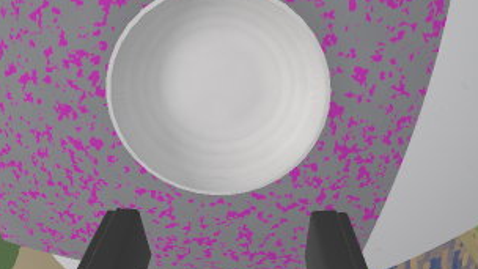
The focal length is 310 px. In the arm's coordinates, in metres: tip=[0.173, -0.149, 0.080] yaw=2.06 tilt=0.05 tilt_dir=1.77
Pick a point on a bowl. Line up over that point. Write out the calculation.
Bowl: pixel (217, 88)
Going straight down, the gripper lands at: (228, 109)
Gap right in the image ≈ -0.008 m
Gap up in the image ≈ 0.015 m
Image right, in the arm's axes = (cos(yaw), sin(yaw)) = (cos(2.06), sin(2.06)) = (-0.470, 0.883)
Image up, in the arm's axes = (-sin(yaw), cos(yaw)) = (-0.883, -0.470)
Move = gap right × image right + gap up × image up = -0.008 × (-0.470, 0.883) + 0.015 × (-0.883, -0.470) = (-0.009, -0.014) m
New position = tip + move = (0.173, -0.149) + (-0.009, -0.014) = (0.164, -0.163) m
Length of the move = √((-0.009)² + (-0.014)²) = 0.017 m
Lined up before the move (within 0.02 m)? 0.017 < 0.02, so yes
